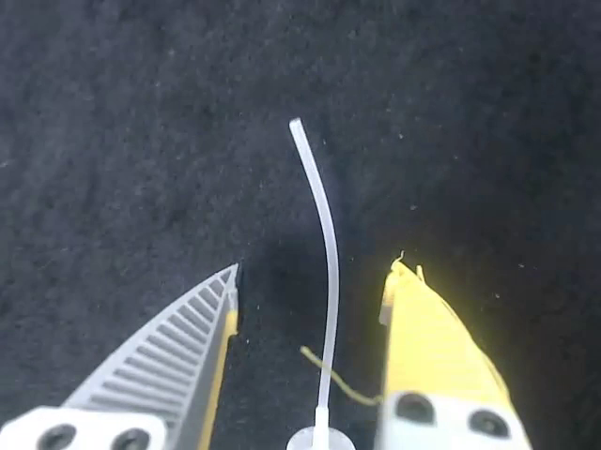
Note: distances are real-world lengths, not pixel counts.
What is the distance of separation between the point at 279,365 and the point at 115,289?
5.7 centimetres

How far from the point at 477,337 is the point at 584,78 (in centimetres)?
8.1

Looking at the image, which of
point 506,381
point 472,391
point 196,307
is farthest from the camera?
point 506,381

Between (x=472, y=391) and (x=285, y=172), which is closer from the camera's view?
(x=472, y=391)

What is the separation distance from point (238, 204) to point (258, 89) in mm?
33

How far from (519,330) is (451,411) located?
0.074m

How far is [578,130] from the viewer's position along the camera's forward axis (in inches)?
4.73

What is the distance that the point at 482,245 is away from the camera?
12.8 centimetres

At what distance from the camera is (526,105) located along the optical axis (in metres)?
0.119

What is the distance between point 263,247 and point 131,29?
0.071 meters

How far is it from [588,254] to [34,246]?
16.7 centimetres

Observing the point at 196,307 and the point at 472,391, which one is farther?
the point at 196,307

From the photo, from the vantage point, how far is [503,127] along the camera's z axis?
0.394ft

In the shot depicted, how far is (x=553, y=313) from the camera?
133mm

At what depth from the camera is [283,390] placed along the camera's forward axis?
0.463ft

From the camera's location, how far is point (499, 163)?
12.2 cm

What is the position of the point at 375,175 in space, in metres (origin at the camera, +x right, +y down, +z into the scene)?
(0.025, -0.013, 0.124)

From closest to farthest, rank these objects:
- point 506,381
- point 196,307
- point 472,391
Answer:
point 472,391, point 196,307, point 506,381

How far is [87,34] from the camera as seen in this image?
11.7cm

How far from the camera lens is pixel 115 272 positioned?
0.434 ft

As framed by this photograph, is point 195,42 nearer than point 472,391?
No

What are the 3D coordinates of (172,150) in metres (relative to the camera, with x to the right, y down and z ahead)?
(-0.034, -0.020, 0.123)

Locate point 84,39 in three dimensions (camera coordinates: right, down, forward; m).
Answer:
(-0.056, -0.049, 0.117)
